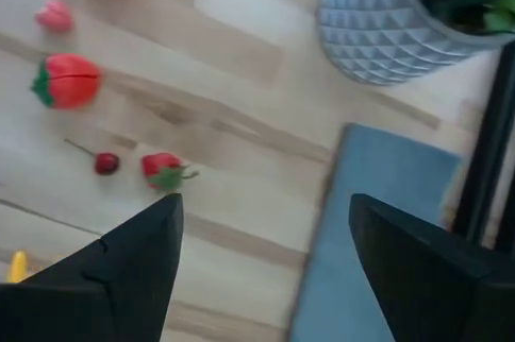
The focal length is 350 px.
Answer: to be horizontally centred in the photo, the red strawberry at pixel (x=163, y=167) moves right.
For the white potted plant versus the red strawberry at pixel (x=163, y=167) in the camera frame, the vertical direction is up.
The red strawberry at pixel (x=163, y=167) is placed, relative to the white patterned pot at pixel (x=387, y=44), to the left in this shot.
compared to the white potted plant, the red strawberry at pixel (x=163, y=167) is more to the left in this shot.
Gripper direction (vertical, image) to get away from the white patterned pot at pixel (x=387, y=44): down.
